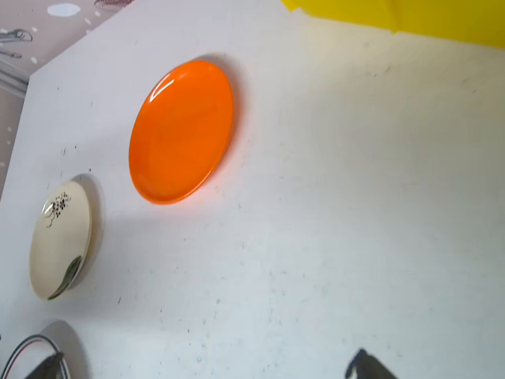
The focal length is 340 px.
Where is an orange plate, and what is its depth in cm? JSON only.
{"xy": [183, 124], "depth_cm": 37.5}
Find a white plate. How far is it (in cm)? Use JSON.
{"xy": [27, 350], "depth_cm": 43.1}
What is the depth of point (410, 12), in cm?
21.5
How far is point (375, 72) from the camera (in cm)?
25.3
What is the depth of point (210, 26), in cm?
39.5
